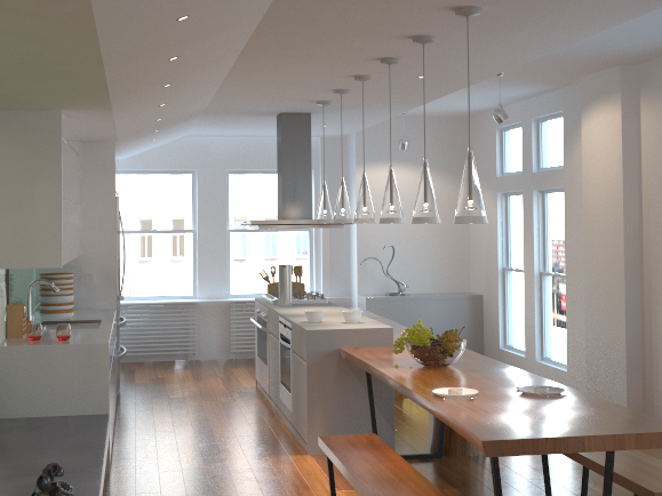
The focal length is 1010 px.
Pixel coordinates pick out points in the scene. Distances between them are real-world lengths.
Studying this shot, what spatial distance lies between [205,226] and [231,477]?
5.55 metres

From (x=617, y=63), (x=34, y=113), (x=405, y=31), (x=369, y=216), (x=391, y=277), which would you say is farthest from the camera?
(x=391, y=277)

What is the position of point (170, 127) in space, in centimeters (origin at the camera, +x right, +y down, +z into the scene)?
(-147, -111, 922)

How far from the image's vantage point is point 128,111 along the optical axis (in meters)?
6.68

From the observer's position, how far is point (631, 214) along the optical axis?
25.2ft

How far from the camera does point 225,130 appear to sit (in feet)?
35.1

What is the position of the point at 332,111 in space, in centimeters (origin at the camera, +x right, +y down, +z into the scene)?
(1, -121, 893)

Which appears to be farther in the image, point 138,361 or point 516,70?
point 138,361

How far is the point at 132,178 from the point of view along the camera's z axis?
11455 millimetres

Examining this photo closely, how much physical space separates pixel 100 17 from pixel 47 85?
1758 millimetres

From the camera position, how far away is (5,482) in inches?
184

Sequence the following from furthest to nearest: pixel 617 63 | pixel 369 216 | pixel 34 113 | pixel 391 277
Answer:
pixel 391 277 → pixel 617 63 → pixel 369 216 → pixel 34 113

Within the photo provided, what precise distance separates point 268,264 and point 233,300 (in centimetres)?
63

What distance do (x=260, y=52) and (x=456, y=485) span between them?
277 cm

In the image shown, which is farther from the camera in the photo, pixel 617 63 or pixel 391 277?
pixel 391 277

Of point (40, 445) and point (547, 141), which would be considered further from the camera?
point (547, 141)

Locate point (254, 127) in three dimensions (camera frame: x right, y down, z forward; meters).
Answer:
(-0.79, -1.24, 10.34)

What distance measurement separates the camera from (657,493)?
14.5ft

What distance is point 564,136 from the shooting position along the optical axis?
8.95 m

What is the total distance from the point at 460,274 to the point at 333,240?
149 centimetres

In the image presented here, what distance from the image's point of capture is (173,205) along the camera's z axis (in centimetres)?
1155

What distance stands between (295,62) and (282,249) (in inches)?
227

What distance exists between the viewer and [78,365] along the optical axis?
20.6 ft
